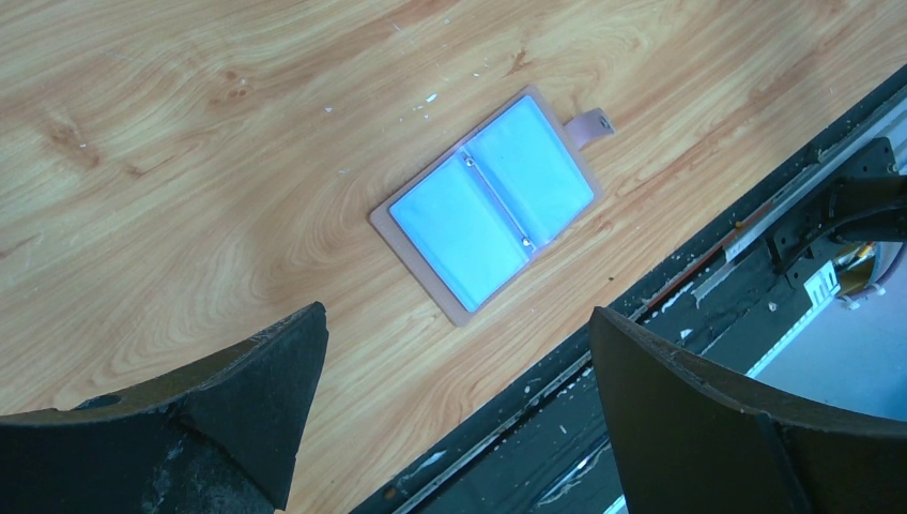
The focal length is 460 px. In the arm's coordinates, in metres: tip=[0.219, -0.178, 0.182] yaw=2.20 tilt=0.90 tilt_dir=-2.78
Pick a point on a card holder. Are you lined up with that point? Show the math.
Card holder: pixel (482, 209)
Going straight down, the gripper lands at: (374, 278)
Error right in the image ≈ 0.075 m
Error up in the image ≈ 0.049 m
Image right, in the arm's axes = (cos(yaw), sin(yaw)) = (cos(2.20), sin(2.20)) = (-0.589, 0.808)
Image up, in the arm's axes = (-sin(yaw), cos(yaw)) = (-0.808, -0.589)
Move = error right * image right + error up * image up = 0.075 * (-0.589, 0.808) + 0.049 * (-0.808, -0.589) = (-0.084, 0.032) m
Goal = tip + move = (0.219, -0.178) + (-0.084, 0.032) = (0.135, -0.146) m
Length of the move = sqrt((-0.084)^2 + 0.032^2) = 0.090 m
Lined up (within 0.02 m)? 0.090 >= 0.02, so no
